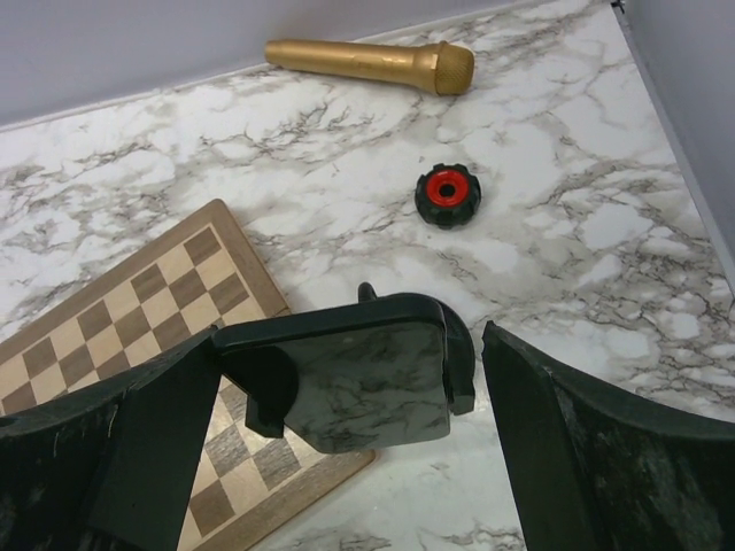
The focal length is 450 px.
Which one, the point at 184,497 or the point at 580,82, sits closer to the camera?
the point at 184,497

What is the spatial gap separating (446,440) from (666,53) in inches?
16.66

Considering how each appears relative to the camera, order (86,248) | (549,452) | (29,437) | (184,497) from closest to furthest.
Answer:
(29,437), (549,452), (184,497), (86,248)

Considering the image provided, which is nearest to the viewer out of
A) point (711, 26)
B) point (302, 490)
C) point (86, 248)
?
point (302, 490)

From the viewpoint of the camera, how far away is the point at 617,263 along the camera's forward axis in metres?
0.376

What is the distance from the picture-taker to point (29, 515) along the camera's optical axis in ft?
0.218

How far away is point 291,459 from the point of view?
0.346m

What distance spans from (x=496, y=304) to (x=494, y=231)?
0.225 feet

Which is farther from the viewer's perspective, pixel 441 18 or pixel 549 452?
pixel 441 18

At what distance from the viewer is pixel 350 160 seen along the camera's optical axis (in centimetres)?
46.0

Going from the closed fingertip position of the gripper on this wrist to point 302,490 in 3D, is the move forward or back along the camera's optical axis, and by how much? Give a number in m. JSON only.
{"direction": "forward", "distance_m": 0.188}

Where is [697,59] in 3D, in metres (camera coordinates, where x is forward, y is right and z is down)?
(0.401, 0.294, -0.197)

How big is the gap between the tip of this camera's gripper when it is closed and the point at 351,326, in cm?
2.0

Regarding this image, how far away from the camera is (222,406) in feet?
1.214

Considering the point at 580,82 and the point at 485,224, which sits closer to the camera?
the point at 485,224

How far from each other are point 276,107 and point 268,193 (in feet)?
0.363

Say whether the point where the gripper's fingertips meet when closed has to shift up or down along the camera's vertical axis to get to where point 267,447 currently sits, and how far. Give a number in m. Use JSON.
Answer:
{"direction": "down", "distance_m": 0.113}

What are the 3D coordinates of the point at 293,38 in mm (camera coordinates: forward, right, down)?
(513, -88, -274)

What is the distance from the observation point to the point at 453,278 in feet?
1.305

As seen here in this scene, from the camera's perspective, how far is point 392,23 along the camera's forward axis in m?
0.510

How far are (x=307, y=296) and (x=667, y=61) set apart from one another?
1.359 feet

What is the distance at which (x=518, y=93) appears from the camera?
1.479 ft

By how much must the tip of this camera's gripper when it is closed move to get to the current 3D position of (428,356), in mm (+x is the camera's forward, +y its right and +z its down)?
(0, 25, 6)

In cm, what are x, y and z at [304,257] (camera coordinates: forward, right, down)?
(43.1, -6.3, -1.9)

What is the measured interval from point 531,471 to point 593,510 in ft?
0.099

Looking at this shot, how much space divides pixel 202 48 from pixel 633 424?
578mm

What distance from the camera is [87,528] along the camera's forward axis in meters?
0.079
